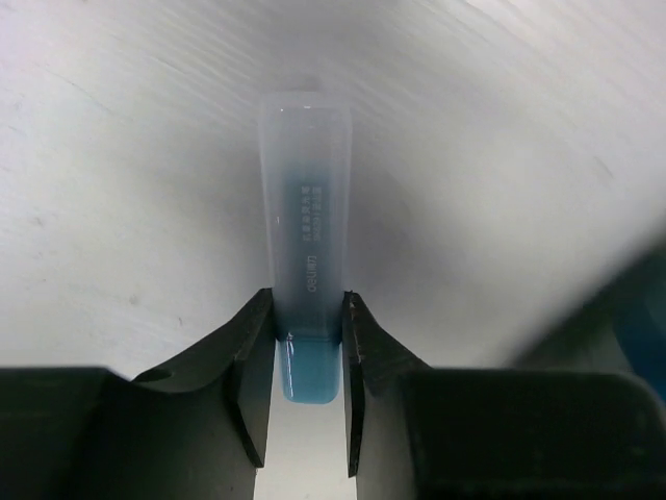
[request] How much distance separates the camera from pixel (x=328, y=197)? Reply in plain English.
[reply] 11.6 centimetres from the camera.
[request] How much distance separates the camera from pixel (x=297, y=355)? Reply in plain English.
[reply] 14.5 centimetres from the camera.
[request] How much distance separates the camera from pixel (x=54, y=200)? Reply in plain English.
[reply] 15.4 centimetres from the camera.
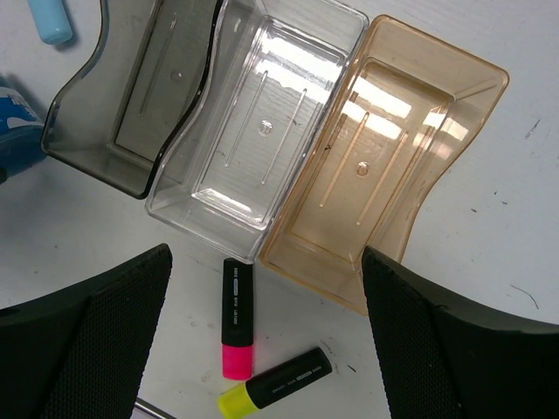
[request] How much distance separates the camera from pixel (x=246, y=216)? Reply in plain English.
[reply] 28.0 centimetres from the camera.
[request] How much distance separates the camera from pixel (x=338, y=354)? Reply in plain English.
[reply] 29.3 centimetres from the camera.
[request] How much distance separates the camera from pixel (x=348, y=43)? Reply in plain English.
[reply] 24.6 centimetres from the camera.
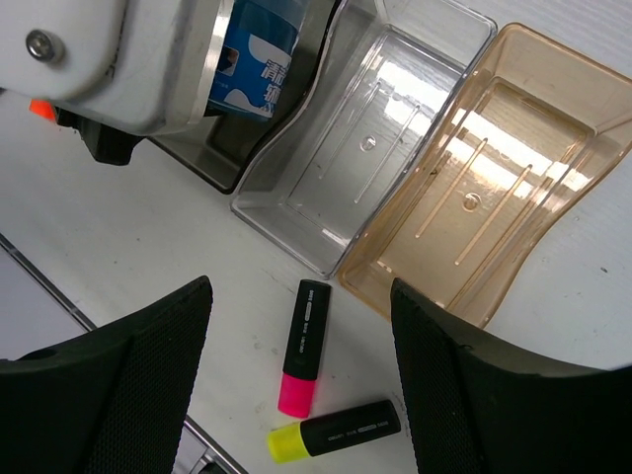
[request] How much distance separates the camera from pixel (x=145, y=316)? Reply in plain English.
[reply] 10.3 centimetres from the camera.
[request] How much distance separates the camera from pixel (x=64, y=365)? Reply in plain English.
[reply] 6.6 centimetres from the camera.
[request] How much distance separates the camera from pixel (x=309, y=179)? Reply in plain English.
[reply] 29.1 centimetres from the camera.
